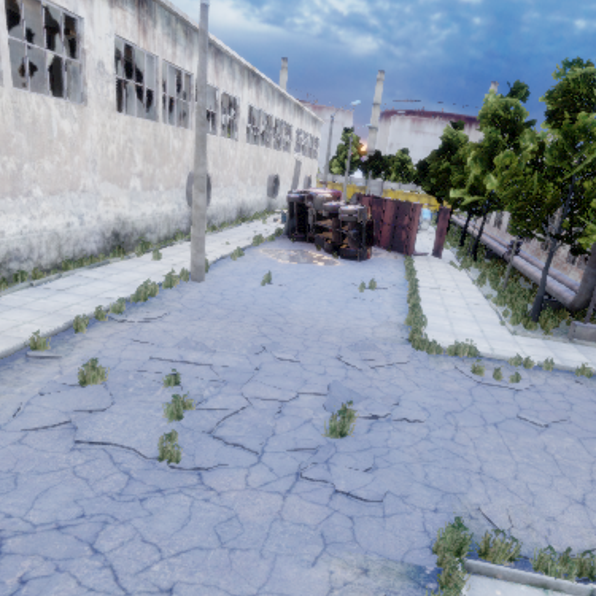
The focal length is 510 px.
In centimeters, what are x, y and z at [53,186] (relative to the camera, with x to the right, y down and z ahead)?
(-799, -348, 1806)

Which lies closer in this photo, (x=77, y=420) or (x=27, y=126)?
(x=77, y=420)

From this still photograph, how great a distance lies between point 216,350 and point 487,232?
35091 millimetres

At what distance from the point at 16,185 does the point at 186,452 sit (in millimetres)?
12236

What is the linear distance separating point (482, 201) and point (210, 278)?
59.0 ft

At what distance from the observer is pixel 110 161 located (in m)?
21.4

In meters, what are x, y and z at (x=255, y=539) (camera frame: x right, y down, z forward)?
(-0.53, 3.02, 5.99)

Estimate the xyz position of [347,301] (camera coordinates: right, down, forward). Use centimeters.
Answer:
(186, 21, 1884)

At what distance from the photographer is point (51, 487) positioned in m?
6.71

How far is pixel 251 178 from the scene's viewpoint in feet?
136

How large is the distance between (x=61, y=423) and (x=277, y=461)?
11.7 feet

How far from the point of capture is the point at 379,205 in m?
34.0

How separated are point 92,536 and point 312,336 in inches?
358

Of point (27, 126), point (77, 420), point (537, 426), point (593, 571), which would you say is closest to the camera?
point (593, 571)

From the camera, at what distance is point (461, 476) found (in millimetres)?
7828

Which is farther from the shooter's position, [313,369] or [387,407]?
[313,369]

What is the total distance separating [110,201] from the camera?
70.8 ft

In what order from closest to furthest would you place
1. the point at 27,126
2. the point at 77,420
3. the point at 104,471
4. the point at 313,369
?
the point at 104,471 → the point at 77,420 → the point at 313,369 → the point at 27,126

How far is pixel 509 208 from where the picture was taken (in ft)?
58.7

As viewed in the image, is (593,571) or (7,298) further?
(7,298)

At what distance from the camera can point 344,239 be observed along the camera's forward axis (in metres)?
29.7

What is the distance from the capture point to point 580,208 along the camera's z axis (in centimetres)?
1622

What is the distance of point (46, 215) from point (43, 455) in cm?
1231
